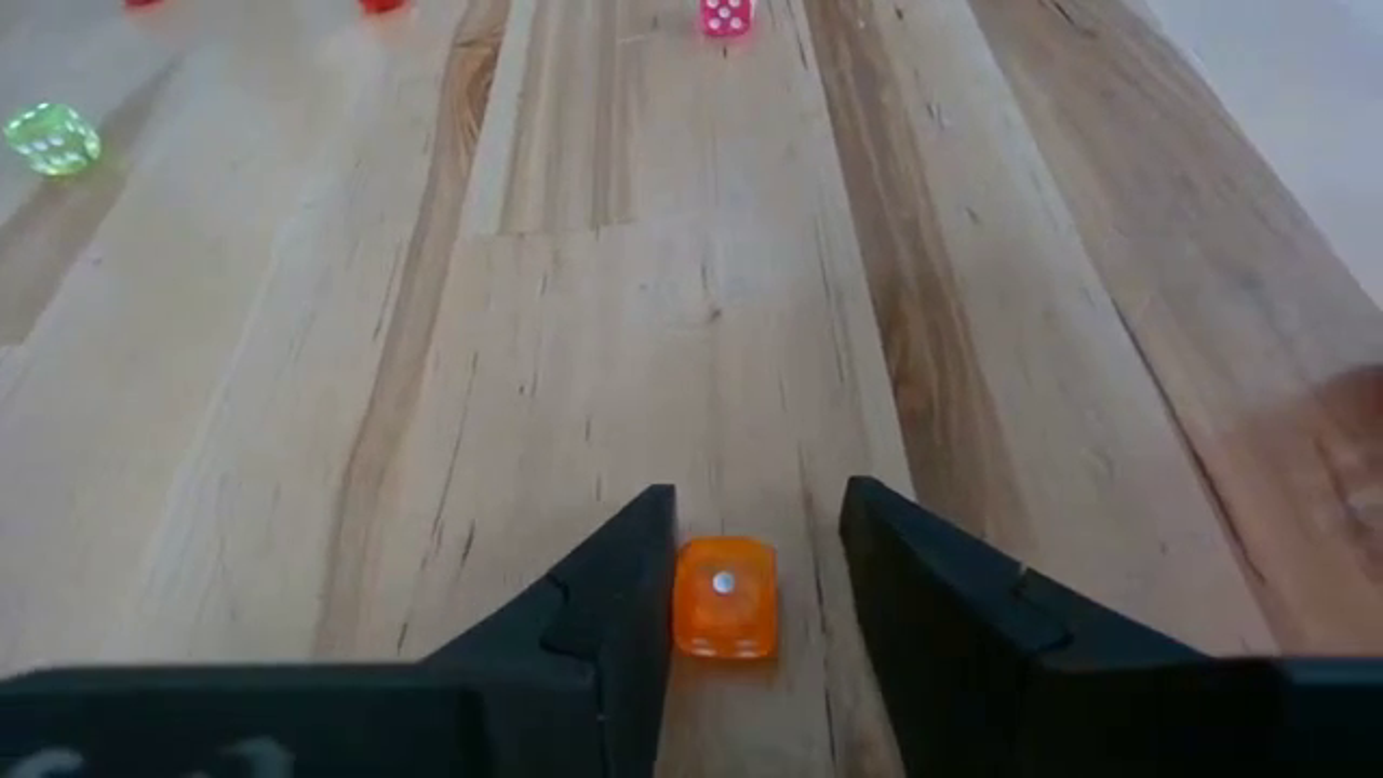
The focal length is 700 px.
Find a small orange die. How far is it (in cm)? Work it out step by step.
Location: (724, 599)
Edges: (724, 537), (724, 660)
Span in the image = 660 - 537 = 123 px
Actual span: about 1.7 cm
Depth = focal length * actual span / span in the image = 700 * 1.7 / 123 = 9.7 cm
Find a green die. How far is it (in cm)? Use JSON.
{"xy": [52, 137], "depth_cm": 18.7}
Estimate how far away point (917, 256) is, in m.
0.143
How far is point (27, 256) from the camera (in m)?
0.173
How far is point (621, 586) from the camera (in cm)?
7.1
